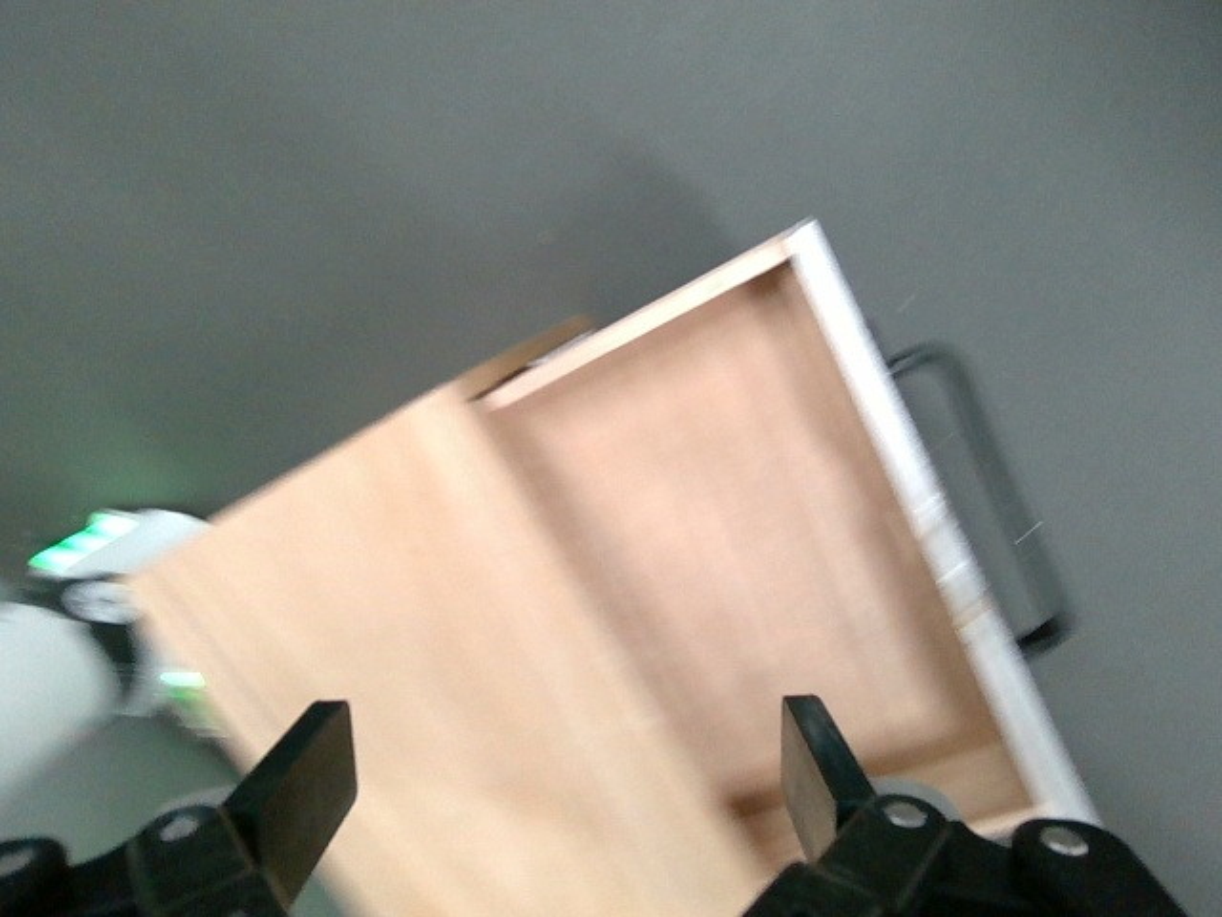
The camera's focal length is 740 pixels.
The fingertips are 365 millimeters off the work surface.
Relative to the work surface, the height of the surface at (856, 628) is 135 millimeters.
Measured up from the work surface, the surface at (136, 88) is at 0 millimeters.
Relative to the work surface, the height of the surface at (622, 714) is 206 millimeters.
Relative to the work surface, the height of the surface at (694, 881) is 207 millimeters.
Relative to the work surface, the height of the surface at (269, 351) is 0 millimeters.
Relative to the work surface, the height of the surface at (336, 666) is 204 millimeters.
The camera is 492 millimeters above the work surface.
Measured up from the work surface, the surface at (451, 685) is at 205 millimeters.
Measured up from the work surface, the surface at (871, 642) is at 135 millimeters.
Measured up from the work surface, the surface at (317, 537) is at 206 millimeters.
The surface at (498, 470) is 208 millimeters above the work surface.
